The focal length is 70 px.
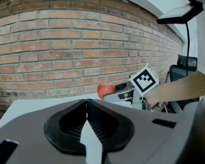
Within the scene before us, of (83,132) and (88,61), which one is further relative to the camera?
(88,61)

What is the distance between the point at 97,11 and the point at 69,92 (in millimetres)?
547

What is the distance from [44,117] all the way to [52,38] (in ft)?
1.288

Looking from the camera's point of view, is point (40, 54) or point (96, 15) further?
point (96, 15)

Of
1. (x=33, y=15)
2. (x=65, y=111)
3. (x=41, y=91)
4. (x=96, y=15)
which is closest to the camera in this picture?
(x=65, y=111)

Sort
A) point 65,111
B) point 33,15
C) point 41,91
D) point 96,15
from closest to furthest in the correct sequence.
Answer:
point 65,111
point 33,15
point 96,15
point 41,91

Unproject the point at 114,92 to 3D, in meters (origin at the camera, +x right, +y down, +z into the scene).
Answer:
(0.044, 0.037, 0.268)

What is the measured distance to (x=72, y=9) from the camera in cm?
25.2

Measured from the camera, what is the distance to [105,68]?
50.4 centimetres

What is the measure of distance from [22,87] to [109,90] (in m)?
0.503

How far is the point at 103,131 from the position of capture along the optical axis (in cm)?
8.8

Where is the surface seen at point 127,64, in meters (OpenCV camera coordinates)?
(0.205, -0.133, 0.583)

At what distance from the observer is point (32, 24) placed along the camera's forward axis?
19.1 cm

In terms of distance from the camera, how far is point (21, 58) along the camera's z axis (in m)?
0.236

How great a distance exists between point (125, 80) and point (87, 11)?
1.917 feet

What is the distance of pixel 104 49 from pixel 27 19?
19.34 inches

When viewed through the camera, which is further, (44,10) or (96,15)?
(96,15)

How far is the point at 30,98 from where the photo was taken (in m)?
0.347

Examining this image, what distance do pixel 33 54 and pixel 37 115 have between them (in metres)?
0.398

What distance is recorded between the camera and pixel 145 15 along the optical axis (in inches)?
19.22

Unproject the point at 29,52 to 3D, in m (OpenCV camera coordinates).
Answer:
(-0.381, -0.139, 0.248)

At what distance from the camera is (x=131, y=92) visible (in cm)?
24.0

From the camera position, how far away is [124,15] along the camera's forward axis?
1.312 feet
